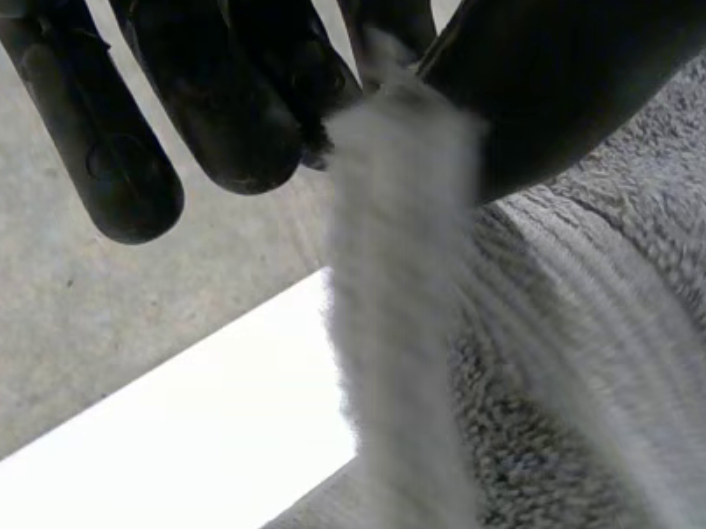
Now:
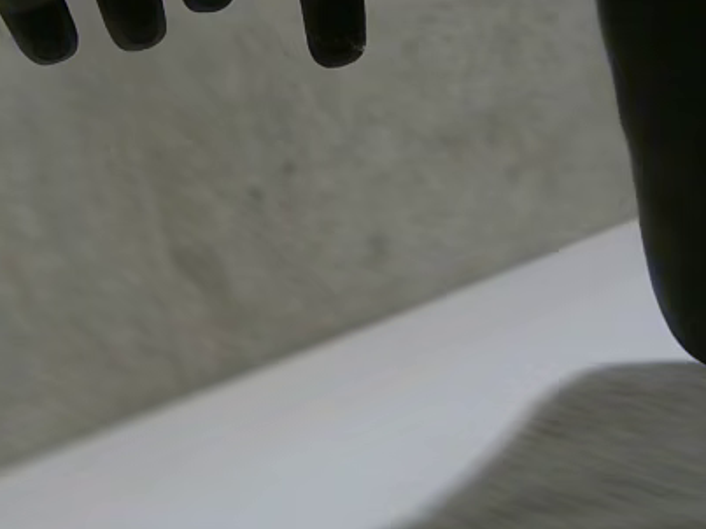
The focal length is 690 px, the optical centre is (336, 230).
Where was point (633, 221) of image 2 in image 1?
hidden
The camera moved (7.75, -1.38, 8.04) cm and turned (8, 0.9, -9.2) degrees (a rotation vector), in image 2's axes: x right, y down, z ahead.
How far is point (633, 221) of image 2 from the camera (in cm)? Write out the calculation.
In image 1: hidden, so can't triangulate
Depth ≈ 88.0 cm
